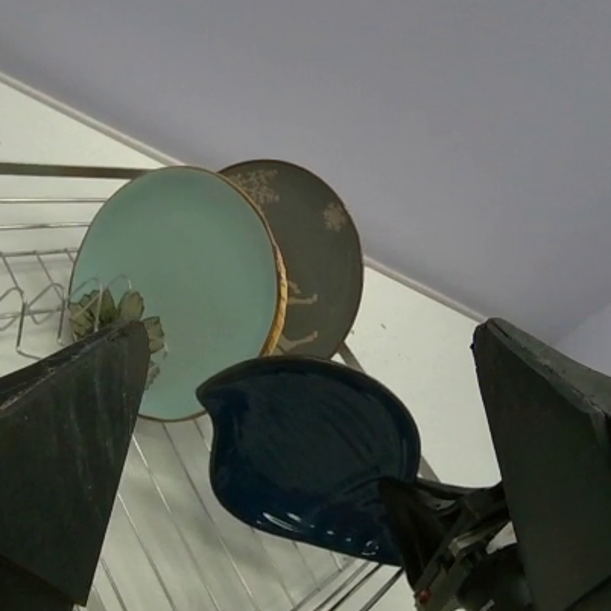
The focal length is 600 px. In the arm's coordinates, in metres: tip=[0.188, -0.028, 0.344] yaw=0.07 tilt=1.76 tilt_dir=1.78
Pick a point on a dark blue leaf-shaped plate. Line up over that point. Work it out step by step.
Dark blue leaf-shaped plate: pixel (310, 432)
Spot straight below the gripper: below the picture
Gap right in the picture ≈ 0.140 m
Gap up in the picture ≈ 0.157 m
Picture right, in the arm's axes = (cos(yaw), sin(yaw)) = (cos(0.07), sin(0.07)) = (0.998, 0.070)
Picture up, in the arm's axes = (-sin(yaw), cos(yaw)) = (-0.070, 0.998)
Move = gap right × picture right + gap up × picture up = 0.140 × (0.998, 0.070) + 0.157 × (-0.070, 0.998) = (0.129, 0.166) m
New position = tip + move = (0.188, -0.028) + (0.129, 0.166) = (0.317, 0.138) m
Length of the move = √(0.129² + 0.166²) = 0.210 m
Lined up before the move (within 0.02 m)? 0.210 ≥ 0.02, so no
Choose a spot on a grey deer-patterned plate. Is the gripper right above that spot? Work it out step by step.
Grey deer-patterned plate: pixel (307, 218)
Spot straight below the gripper: below the picture
Gap right in the picture ≈ 0.093 m
Gap up in the picture ≈ 0.327 m
Picture right, in the arm's axes = (cos(yaw), sin(yaw)) = (cos(0.07), sin(0.07)) = (0.998, 0.070)
Picture up, in the arm's axes = (-sin(yaw), cos(yaw)) = (-0.070, 0.998)
Move = gap right × picture right + gap up × picture up = 0.093 × (0.998, 0.070) + 0.327 × (-0.070, 0.998) = (0.070, 0.333) m
New position = tip + move = (0.188, -0.028) + (0.070, 0.333) = (0.258, 0.305) m
Length of the move = √(0.070² + 0.333²) = 0.340 m
Lined up (within 0.02 m)? 0.340 ≥ 0.02, so no
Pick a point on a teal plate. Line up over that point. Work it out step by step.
Teal plate: pixel (180, 253)
Spot straight below the gripper: below the picture
Gap right in the picture ≈ 0.010 m
Gap up in the picture ≈ 0.269 m
Picture right, in the arm's axes = (cos(yaw), sin(yaw)) = (cos(0.07), sin(0.07)) = (0.998, 0.070)
Picture up, in the arm's axes = (-sin(yaw), cos(yaw)) = (-0.070, 0.998)
Move = gap right × picture right + gap up × picture up = 0.010 × (0.998, 0.070) + 0.269 × (-0.070, 0.998) = (-0.009, 0.269) m
New position = tip + move = (0.188, -0.028) + (-0.009, 0.269) = (0.179, 0.241) m
Length of the move = √((-0.009)² + 0.269²) = 0.269 m
Lined up before the move (within 0.02 m)? 0.269 ≥ 0.02, so no
